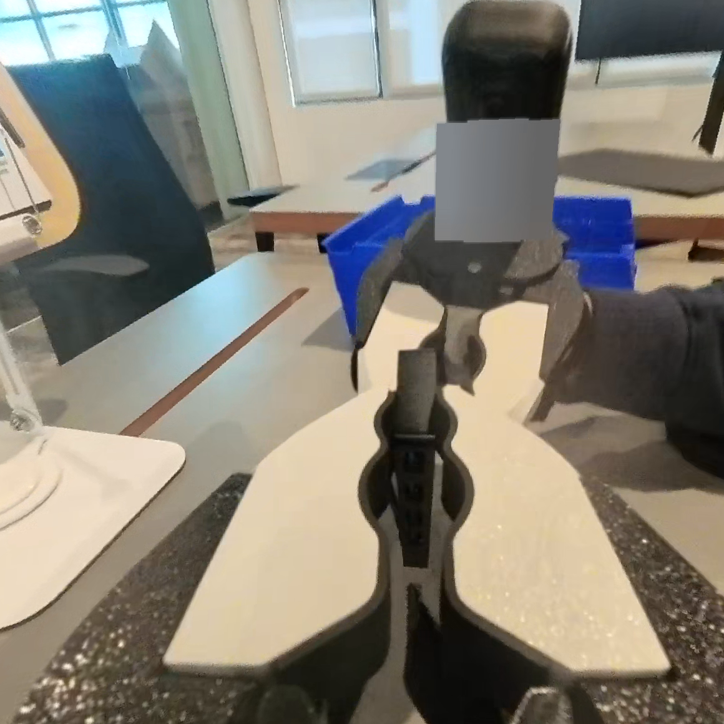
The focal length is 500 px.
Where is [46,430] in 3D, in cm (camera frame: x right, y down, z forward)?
(-25.9, 6.5, 44.8)

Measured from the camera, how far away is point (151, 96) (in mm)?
3842

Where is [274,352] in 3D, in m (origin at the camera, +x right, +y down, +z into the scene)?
(-0.085, -0.002, 0.547)

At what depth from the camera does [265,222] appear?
864 millimetres

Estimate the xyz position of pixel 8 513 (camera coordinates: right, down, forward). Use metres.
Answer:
(-0.231, 0.106, 0.349)

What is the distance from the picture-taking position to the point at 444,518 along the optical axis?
30.3cm

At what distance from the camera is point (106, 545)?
319mm

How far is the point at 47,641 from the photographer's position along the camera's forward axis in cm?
26.6

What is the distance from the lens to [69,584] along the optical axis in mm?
296

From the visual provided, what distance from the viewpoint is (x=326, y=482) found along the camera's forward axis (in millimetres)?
92

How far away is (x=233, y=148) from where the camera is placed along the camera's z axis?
14.172ft

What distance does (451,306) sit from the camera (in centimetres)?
23.5
